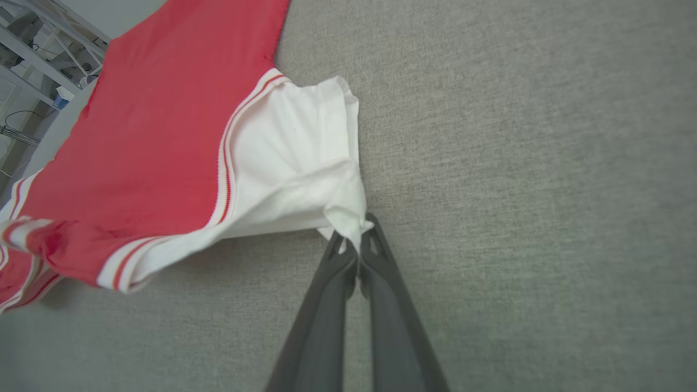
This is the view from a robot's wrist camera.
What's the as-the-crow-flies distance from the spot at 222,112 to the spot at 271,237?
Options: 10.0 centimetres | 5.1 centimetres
10.0 centimetres
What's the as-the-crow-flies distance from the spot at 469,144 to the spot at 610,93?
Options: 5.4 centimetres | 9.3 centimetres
5.4 centimetres
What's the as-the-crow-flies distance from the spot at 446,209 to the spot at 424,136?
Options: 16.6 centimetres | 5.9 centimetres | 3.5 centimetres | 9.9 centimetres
3.5 centimetres
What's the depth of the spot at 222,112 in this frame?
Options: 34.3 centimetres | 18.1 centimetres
18.1 centimetres
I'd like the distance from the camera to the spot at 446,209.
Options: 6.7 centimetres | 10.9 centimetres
10.9 centimetres
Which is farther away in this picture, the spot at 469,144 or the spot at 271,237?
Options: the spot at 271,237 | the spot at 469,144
the spot at 271,237
